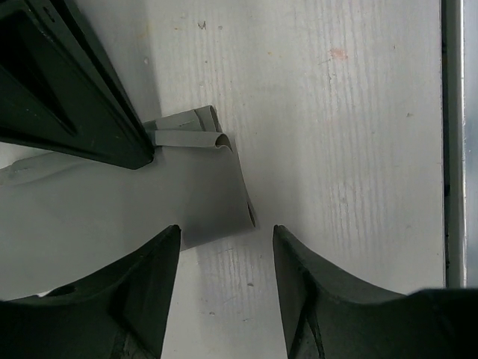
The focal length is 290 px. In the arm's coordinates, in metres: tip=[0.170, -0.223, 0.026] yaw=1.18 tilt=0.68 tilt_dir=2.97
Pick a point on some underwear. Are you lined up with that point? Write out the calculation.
Underwear: pixel (112, 202)
Spot straight below the gripper: (234, 219)
Offset right in the image ≈ -0.074 m
Offset up in the image ≈ 0.007 m
Image right, in the arm's axes = (cos(yaw), sin(yaw)) = (cos(1.18), sin(1.18)) = (0.381, 0.925)
Image up, in the arm's axes = (-sin(yaw), cos(yaw)) = (-0.925, 0.381)
Move = offset right × image right + offset up × image up = -0.074 × (0.381, 0.925) + 0.007 × (-0.925, 0.381) = (-0.035, -0.066) m
Target = tip + move = (0.170, -0.223) + (-0.035, -0.066) = (0.135, -0.289) m
Distance to move = √((-0.035)² + (-0.066)²) = 0.075 m
Lined up (within 0.02 m)? 0.075 ≥ 0.02, so no
